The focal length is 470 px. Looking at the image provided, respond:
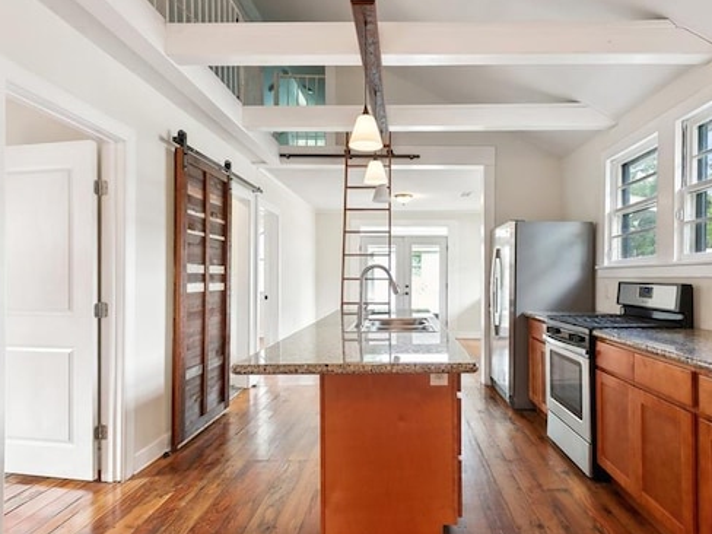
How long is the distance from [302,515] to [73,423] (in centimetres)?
148

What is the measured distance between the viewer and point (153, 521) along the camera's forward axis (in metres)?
2.32

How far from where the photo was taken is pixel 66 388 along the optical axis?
111 inches

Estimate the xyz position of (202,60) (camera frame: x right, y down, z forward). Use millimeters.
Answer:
(-858, -1165, 2758)

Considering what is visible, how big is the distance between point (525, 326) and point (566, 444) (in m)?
1.27

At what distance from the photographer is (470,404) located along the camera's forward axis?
4.15m

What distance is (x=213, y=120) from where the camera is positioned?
12.4 ft

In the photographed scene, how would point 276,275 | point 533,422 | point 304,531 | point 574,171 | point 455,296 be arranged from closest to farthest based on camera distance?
point 304,531
point 533,422
point 574,171
point 276,275
point 455,296

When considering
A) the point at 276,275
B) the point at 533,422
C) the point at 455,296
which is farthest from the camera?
the point at 455,296

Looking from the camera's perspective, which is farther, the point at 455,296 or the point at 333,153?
the point at 455,296

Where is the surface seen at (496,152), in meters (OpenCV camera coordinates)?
(1.50, -1.21, 4.85)

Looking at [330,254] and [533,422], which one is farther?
[330,254]

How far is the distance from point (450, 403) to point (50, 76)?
232 centimetres

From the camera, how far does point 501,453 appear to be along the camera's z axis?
3015 mm

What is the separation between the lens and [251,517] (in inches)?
91.8

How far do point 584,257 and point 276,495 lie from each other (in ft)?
10.3

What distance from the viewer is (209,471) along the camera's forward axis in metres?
2.90

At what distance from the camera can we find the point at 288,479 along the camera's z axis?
275cm

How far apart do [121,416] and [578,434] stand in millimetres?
2696

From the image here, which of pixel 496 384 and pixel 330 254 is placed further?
pixel 330 254

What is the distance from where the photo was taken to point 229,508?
7.98ft

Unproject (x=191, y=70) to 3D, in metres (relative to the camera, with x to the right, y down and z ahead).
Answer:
(-1.00, -1.21, 3.01)

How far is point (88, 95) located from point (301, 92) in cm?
372
